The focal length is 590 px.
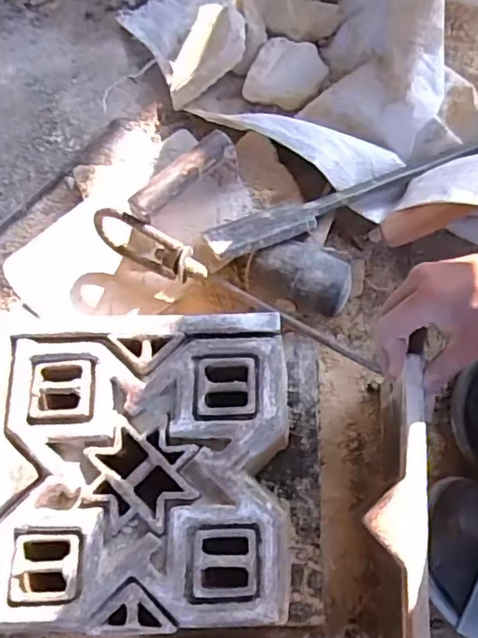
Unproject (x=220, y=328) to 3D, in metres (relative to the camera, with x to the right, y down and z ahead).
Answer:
(-0.011, 0.007, 0.443)

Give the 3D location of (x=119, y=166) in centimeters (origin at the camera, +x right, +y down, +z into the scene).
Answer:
(-11.9, -15.8, 62.7)

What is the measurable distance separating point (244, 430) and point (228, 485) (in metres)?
0.039

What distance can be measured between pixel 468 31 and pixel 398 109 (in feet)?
0.597

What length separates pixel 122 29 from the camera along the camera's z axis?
0.681 metres

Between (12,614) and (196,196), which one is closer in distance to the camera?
(12,614)

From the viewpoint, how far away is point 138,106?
26.15 inches

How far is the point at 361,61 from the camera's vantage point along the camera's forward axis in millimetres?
626

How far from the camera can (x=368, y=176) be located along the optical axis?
0.561m

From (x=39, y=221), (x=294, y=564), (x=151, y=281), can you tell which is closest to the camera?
(x=294, y=564)

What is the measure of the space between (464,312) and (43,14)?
590 mm

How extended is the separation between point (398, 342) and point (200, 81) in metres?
0.367

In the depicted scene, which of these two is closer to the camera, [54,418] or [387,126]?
[54,418]

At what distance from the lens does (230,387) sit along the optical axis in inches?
17.00

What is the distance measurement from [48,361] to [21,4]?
476 mm

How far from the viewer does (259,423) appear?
41.9cm

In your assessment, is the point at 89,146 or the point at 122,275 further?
the point at 89,146

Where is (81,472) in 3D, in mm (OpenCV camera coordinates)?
(-107, 107, 426)

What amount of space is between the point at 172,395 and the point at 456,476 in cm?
26.9

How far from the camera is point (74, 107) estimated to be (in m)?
0.662

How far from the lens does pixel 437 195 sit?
0.489m

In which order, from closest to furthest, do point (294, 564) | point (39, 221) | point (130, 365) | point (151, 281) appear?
point (130, 365)
point (294, 564)
point (151, 281)
point (39, 221)

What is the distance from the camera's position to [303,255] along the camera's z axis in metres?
0.522
